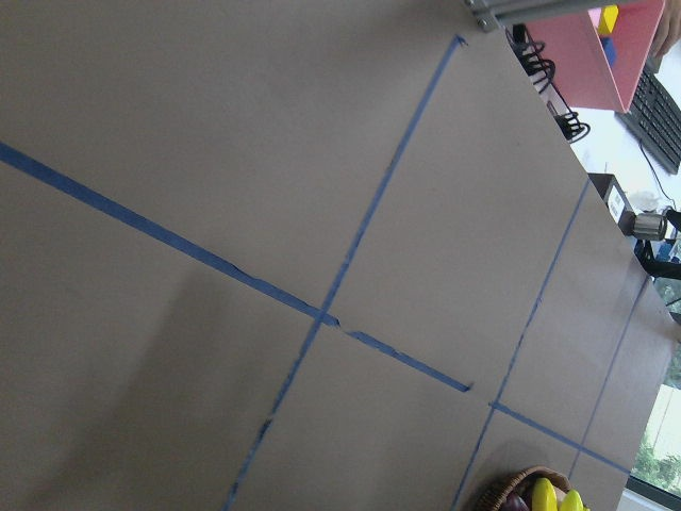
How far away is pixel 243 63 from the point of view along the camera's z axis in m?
0.386

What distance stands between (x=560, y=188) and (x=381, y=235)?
0.381 metres

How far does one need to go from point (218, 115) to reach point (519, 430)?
693 millimetres

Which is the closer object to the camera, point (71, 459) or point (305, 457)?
point (71, 459)

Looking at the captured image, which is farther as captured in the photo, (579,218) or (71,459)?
(579,218)

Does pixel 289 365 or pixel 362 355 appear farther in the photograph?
pixel 362 355

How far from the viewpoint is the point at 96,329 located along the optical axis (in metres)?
0.349

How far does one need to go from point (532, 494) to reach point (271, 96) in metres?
0.734

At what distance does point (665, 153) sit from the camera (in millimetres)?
1240

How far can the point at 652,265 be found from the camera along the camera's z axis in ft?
3.857

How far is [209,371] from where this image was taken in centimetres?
41.3

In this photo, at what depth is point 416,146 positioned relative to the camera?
0.529 metres

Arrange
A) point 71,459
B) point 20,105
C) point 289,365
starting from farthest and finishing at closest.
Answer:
point 289,365 → point 71,459 → point 20,105

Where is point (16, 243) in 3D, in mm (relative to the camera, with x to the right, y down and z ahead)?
(-203, -9, 309)

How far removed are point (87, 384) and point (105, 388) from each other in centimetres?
1.3

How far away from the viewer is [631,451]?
1225 mm

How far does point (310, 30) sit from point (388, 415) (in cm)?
41.7

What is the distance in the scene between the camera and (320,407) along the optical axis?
504 mm

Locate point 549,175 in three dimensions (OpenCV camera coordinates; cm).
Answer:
(30.4, -12.1, 72.2)

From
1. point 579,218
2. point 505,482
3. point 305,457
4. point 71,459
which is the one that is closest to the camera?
point 71,459

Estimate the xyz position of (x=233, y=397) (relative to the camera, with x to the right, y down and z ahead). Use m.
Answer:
(-0.094, 0.122, 0.433)

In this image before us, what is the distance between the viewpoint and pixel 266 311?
440 millimetres

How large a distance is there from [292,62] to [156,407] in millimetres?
300
